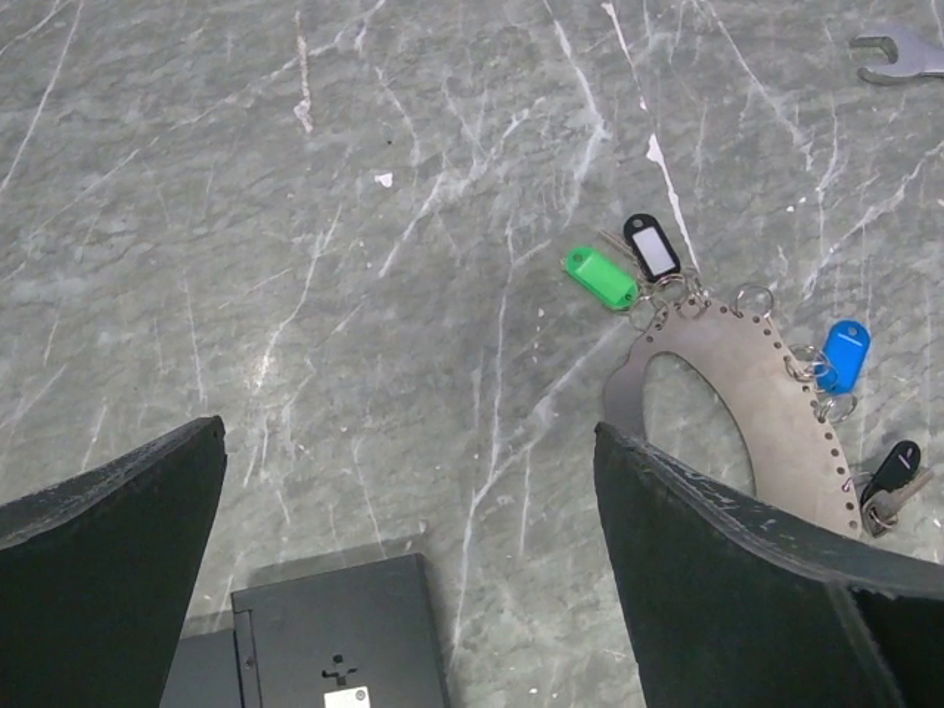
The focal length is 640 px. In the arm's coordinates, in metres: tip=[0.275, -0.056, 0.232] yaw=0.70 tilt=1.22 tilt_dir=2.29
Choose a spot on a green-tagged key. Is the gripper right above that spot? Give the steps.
Green-tagged key: at (589, 266)
Where the gripper would land: (436, 515)
Error right in the picture ≈ 0.092 m
Error up in the picture ≈ 0.148 m
Picture right, in the arm's axes = (cos(yaw), sin(yaw)) = (cos(0.70), sin(0.70)) = (0.765, 0.644)
Picture up, in the arm's axes = (-sin(yaw), cos(yaw)) = (-0.644, 0.765)
Move = error right × picture right + error up × picture up = 0.092 × (0.765, 0.644) + 0.148 × (-0.644, 0.765) = (-0.025, 0.172) m
Target = tip + move = (0.275, -0.056) + (-0.025, 0.172) = (0.250, 0.116) m
Length of the move = √((-0.025)² + 0.172²) = 0.174 m
Lined up (within 0.02 m)? 0.174 ≥ 0.02, so no
